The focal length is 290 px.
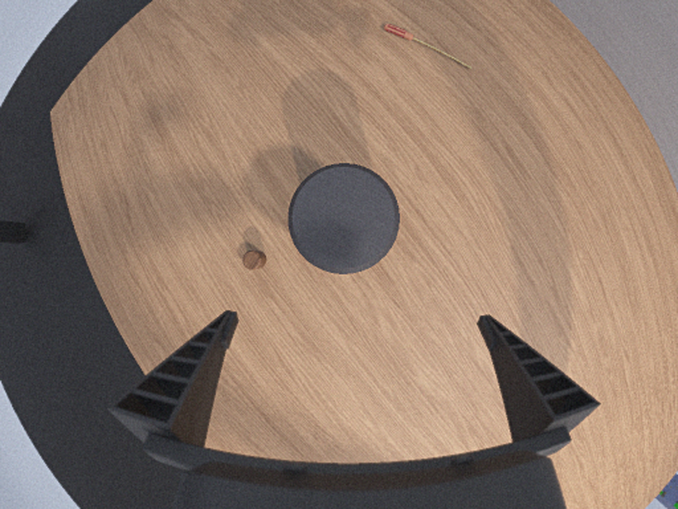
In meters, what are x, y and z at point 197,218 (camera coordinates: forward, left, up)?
(0.303, 0.163, 0.042)

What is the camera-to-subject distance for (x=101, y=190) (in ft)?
1.036

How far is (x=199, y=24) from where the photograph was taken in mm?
306

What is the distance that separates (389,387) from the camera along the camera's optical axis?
0.289m

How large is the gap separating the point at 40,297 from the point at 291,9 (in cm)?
261.2

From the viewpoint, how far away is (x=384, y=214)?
180 millimetres

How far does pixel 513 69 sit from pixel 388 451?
0.512m

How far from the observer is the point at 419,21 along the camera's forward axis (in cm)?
28.5

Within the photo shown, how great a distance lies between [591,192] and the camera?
270 millimetres

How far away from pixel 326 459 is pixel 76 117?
68.5 cm

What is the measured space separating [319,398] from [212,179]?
0.277 m

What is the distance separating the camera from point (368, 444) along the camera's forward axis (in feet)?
0.953

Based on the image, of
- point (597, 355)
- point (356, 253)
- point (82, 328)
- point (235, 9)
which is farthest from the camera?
point (82, 328)

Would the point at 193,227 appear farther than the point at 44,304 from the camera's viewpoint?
No

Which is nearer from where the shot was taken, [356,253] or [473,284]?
[356,253]

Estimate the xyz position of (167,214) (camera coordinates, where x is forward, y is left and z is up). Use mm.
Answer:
(306, 209, 49)

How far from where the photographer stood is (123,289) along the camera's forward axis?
0.312 m

